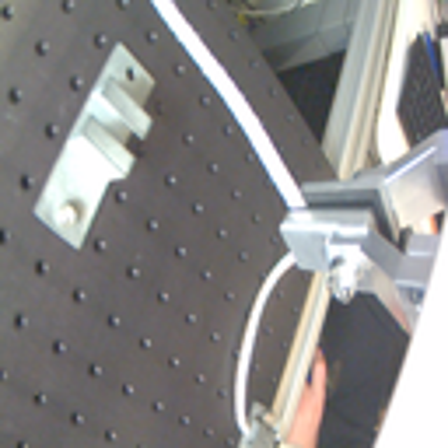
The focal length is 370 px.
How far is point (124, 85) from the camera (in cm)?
21.4
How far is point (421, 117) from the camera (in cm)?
46.1
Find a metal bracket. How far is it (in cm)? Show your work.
Pixel: (96, 155)
Edges: (71, 131), (134, 163)
Apparent size = √((134 - 71)² + (163 - 131)²) = 71 px
Actual size ≈ 3.5 cm
Depth = focal length · actual size / apparent size = 370 · 3.5 / 71 = 18.2 cm
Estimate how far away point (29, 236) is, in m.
0.184
